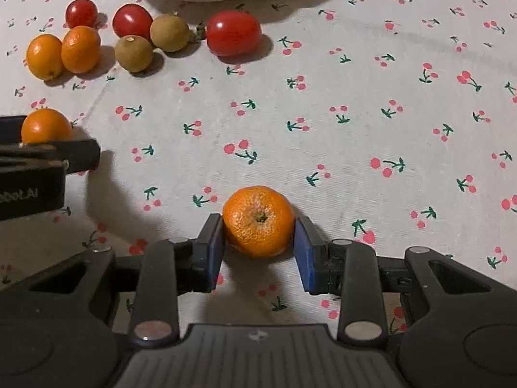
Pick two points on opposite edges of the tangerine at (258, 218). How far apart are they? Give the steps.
Real size ≈ 3.0 cm
Edge pixels: (258, 186), (258, 257)
Apparent size = 257 − 186 = 71 px
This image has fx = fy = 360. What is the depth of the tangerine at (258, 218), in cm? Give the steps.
Distance = focal length × real size / apparent size = 360 × 3.0 / 71 = 15.2 cm
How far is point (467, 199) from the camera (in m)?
0.171
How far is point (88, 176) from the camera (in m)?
0.201
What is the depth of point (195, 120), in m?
0.216
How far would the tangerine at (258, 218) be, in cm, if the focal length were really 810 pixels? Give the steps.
Distance = focal length × real size / apparent size = 810 × 3.0 / 71 = 34.2 cm
